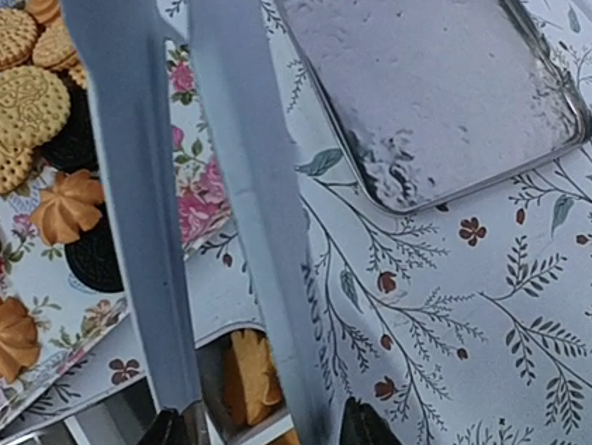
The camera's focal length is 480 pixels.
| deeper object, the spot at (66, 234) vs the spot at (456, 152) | The spot at (456, 152) |
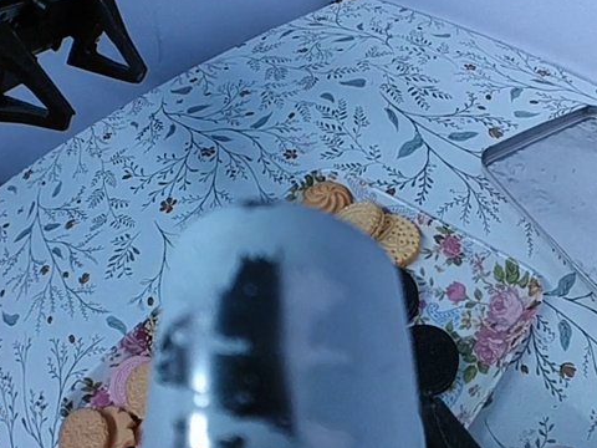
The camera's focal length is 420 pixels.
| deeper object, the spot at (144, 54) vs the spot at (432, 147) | The spot at (144, 54) |
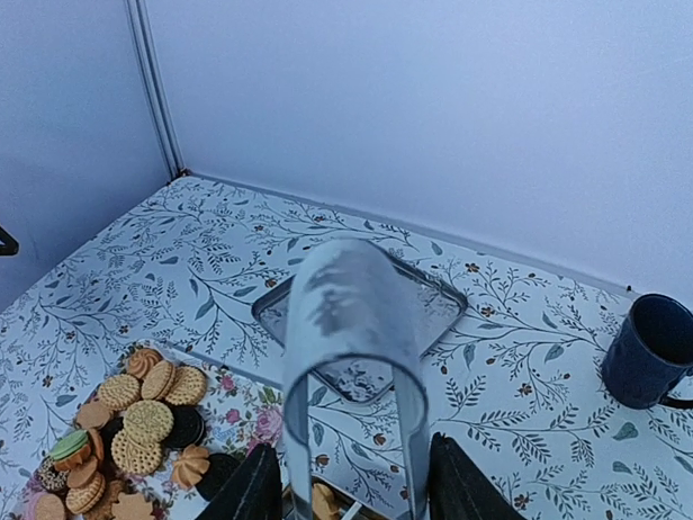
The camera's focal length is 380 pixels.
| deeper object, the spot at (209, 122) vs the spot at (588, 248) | The spot at (209, 122) |
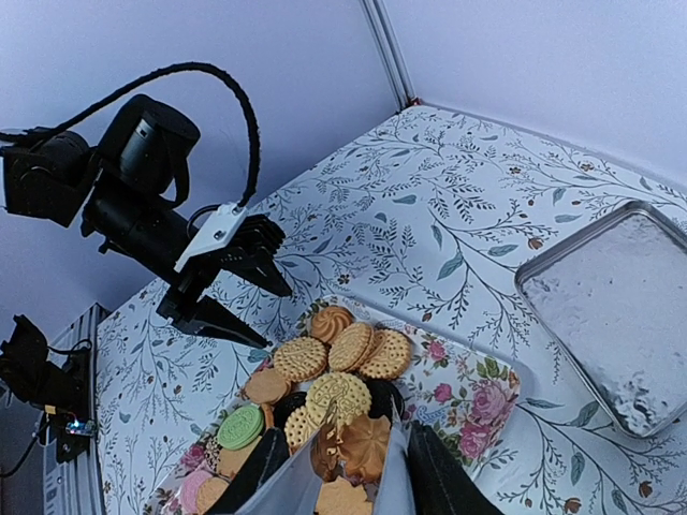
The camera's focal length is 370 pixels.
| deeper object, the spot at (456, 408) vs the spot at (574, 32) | The spot at (574, 32) |
